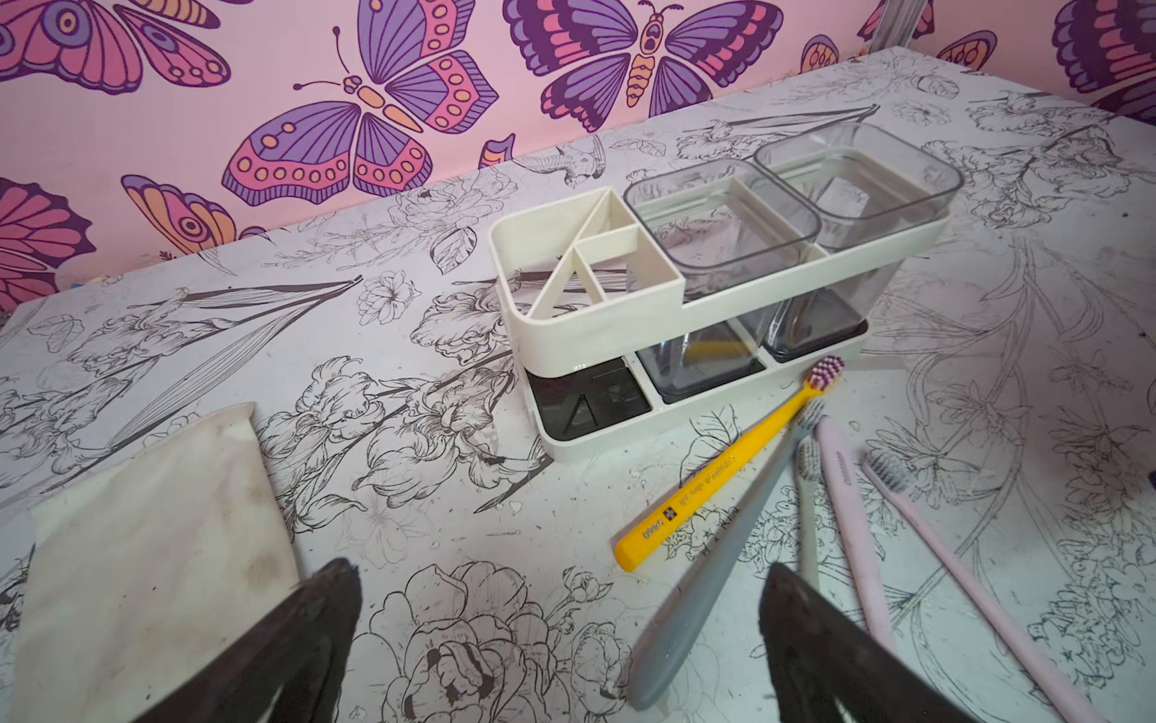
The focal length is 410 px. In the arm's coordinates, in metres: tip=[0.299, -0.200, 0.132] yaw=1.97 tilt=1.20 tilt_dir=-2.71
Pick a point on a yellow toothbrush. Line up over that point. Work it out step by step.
Yellow toothbrush: pixel (688, 498)
Going straight down, the gripper lands at: (581, 661)
Offset right in the image ≈ 0.061 m
Offset up in the image ≈ 0.065 m
Image right, in the arm's axes = (cos(yaw), sin(yaw)) = (cos(1.97), sin(1.97)) = (-0.389, 0.921)
Image up, in the arm's axes = (-sin(yaw), cos(yaw)) = (-0.921, -0.389)
Move = offset right · image right + offset up · image up = 0.061 · (-0.389, 0.921) + 0.065 · (-0.921, -0.389) = (-0.084, 0.031) m
New position = tip + move = (0.299, -0.200) + (-0.084, 0.031) = (0.215, -0.169) m
Length of the move = √((-0.084)² + 0.031²) = 0.090 m
Lined up before the move (within 0.02 m)? 0.090 ≥ 0.02, so no
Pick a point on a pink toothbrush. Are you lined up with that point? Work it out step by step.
Pink toothbrush: pixel (832, 445)
Going straight down, the gripper lands at: (581, 661)
Offset right in the image ≈ 0.151 m
Offset up in the image ≈ 0.095 m
Image right, in the arm's axes = (cos(yaw), sin(yaw)) = (cos(1.97), sin(1.97)) = (-0.389, 0.921)
Image up, in the arm's axes = (-sin(yaw), cos(yaw)) = (-0.921, -0.389)
Move = offset right · image right + offset up · image up = 0.151 · (-0.389, 0.921) + 0.095 · (-0.921, -0.389) = (-0.146, 0.102) m
New position = tip + move = (0.299, -0.200) + (-0.146, 0.102) = (0.153, -0.098) m
Length of the move = √((-0.146)² + 0.102²) = 0.178 m
Lined up (within 0.02 m)? 0.178 ≥ 0.02, so no
